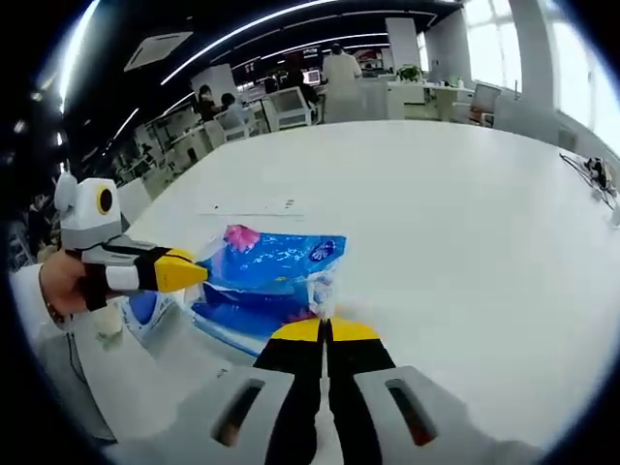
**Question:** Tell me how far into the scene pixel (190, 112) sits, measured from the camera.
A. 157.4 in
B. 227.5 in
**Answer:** A

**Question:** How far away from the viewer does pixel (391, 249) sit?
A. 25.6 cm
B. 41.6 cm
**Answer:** A

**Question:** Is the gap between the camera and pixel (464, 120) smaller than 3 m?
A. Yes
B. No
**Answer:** A

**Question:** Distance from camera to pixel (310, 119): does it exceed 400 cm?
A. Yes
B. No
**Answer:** B

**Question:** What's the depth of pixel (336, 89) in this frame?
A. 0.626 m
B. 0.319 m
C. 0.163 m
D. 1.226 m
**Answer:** D

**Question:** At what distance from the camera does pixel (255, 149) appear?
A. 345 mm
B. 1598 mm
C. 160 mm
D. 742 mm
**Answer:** D

